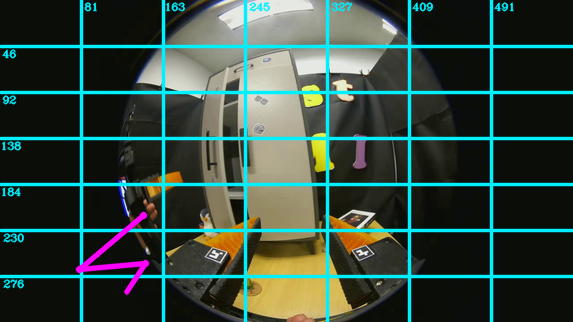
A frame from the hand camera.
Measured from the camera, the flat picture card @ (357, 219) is 20.3 inches away.
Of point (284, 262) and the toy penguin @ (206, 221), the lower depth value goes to point (284, 262).
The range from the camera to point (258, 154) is 15.7 inches.
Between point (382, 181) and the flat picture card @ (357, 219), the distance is 23.7 inches.
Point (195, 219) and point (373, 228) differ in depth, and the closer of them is point (373, 228).
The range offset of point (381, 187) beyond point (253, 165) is 18.9 inches.
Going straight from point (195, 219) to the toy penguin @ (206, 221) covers 13.7 inches.
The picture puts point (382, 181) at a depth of 34.5 inches.
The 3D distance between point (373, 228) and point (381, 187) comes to 20.0 inches.
